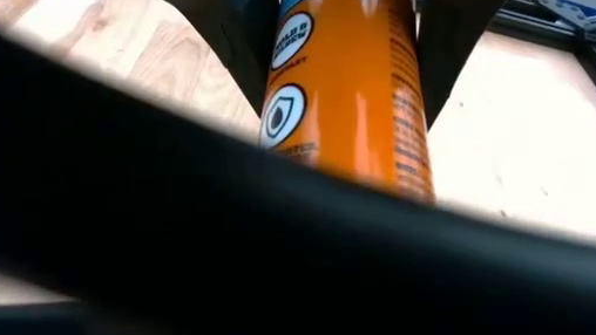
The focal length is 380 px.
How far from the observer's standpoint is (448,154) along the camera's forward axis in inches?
10.40

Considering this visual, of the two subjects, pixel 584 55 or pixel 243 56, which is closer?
pixel 243 56

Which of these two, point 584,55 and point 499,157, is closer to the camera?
point 499,157

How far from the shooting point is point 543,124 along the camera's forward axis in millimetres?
312

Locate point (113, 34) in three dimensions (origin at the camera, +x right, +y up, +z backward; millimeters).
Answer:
(-126, 91, -253)

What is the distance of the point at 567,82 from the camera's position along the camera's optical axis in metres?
0.362

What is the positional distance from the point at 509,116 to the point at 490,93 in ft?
0.088

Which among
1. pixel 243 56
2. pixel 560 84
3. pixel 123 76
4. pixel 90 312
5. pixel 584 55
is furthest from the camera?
pixel 584 55

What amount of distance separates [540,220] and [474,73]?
143 mm

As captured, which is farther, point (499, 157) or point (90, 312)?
point (499, 157)

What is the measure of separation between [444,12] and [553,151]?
26.1 centimetres

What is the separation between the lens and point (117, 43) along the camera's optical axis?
0.817 feet

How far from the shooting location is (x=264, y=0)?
0.101 m

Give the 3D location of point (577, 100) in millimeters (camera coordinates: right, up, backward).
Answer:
(252, 61, -348)

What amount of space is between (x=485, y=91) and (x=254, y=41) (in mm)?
277

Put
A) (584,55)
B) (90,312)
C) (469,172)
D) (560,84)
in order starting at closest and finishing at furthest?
(90,312) < (469,172) < (560,84) < (584,55)

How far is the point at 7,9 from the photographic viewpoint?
0.243 meters

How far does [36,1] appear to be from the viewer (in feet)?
0.832

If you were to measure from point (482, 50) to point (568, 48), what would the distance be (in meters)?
0.122

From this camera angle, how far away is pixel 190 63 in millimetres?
254

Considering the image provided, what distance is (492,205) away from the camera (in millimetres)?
246

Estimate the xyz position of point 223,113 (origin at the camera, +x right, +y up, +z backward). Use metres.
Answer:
(-0.047, 0.034, -0.236)

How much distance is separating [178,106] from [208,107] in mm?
18
